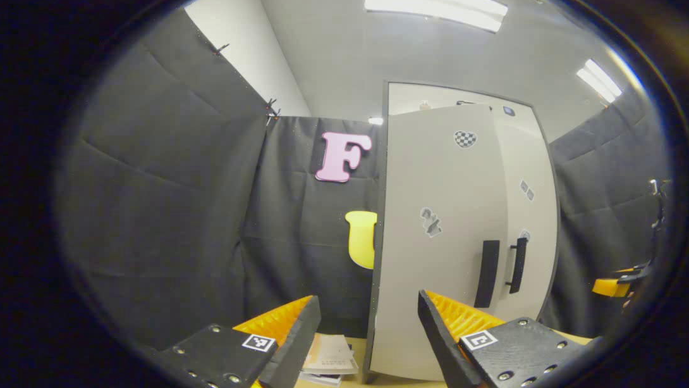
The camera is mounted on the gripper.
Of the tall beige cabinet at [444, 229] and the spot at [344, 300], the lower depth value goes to the tall beige cabinet at [444, 229].
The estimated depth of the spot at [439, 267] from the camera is 16.6 inches.
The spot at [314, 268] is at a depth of 46.6 inches.
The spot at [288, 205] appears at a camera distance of 51.4 inches.
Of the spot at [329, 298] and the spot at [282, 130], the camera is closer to the spot at [329, 298].
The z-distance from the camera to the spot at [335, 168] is 54.7 inches.
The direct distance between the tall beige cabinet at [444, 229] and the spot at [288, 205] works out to 41.6 inches.
